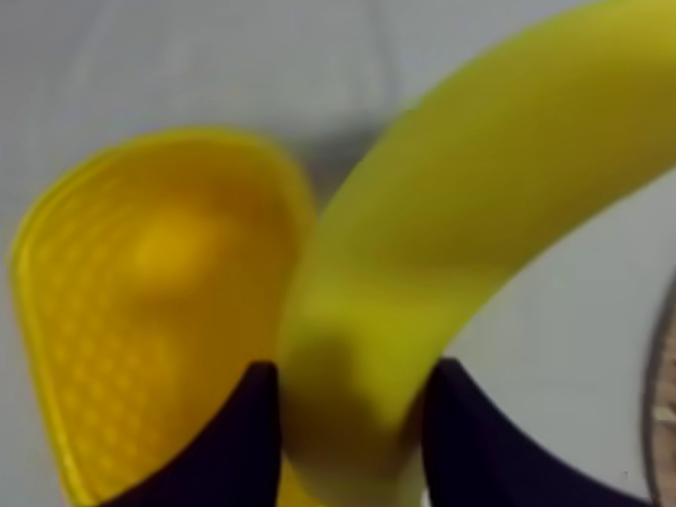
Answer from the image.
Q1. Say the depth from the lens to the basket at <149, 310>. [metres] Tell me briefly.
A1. 0.43 m.

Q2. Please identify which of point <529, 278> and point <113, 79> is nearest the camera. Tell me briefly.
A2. Point <529, 278> sits closer.

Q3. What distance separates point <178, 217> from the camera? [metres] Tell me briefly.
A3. Close to 0.42 m.

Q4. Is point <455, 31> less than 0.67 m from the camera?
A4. Yes.

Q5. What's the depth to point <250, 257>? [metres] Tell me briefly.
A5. Depth: 0.42 m.

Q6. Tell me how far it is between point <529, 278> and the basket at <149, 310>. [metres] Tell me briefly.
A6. They're about 0.26 m apart.

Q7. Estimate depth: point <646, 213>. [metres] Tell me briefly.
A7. It's roughly 0.37 m from the lens.

